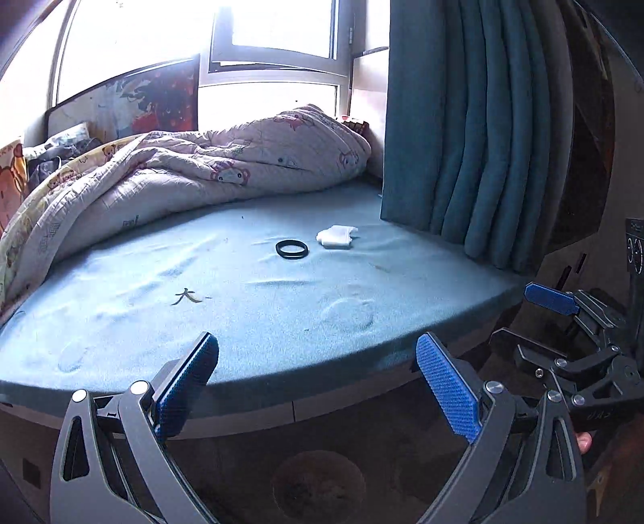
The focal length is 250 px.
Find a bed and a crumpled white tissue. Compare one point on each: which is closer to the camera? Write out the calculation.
Bed: at (249, 315), depth ~ 28.2 cm
Crumpled white tissue: at (337, 235), depth ~ 44.7 cm
Comparison: 28.2 < 44.7
Closer: bed
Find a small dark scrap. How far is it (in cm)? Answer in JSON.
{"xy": [186, 292], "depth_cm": 31.0}
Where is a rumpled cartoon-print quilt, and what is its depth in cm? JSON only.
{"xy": [168, 177], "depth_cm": 50.1}
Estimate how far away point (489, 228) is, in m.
0.39
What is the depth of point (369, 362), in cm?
24.7
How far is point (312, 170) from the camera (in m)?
0.64
